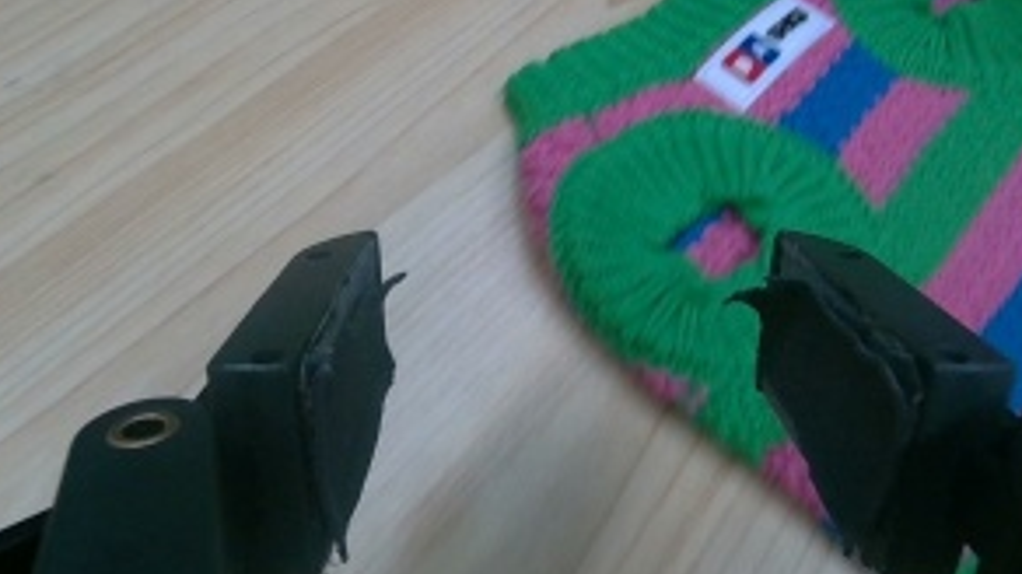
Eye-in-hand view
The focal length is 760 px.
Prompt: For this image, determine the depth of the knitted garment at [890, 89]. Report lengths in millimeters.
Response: 174 mm

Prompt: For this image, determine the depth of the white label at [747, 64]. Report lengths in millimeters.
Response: 176 mm

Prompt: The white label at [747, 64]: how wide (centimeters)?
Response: 1.4 cm

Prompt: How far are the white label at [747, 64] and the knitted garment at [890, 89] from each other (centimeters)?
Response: 3.3 cm

